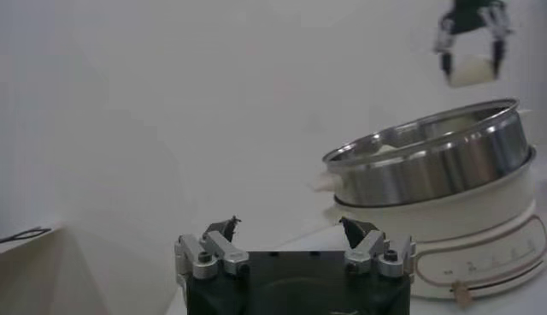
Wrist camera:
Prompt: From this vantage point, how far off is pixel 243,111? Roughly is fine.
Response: 0.70 m

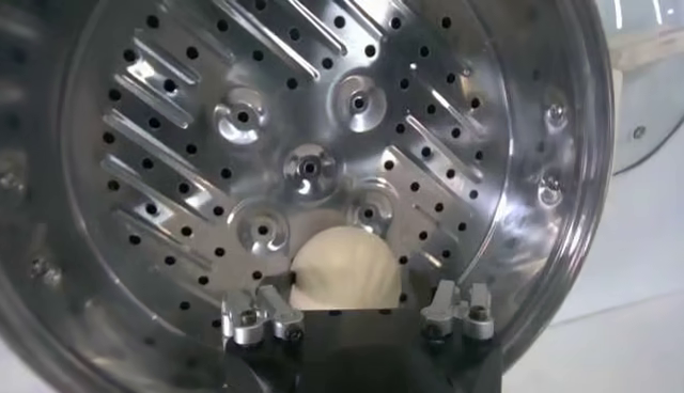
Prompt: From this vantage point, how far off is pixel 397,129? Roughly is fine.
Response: 0.24 m

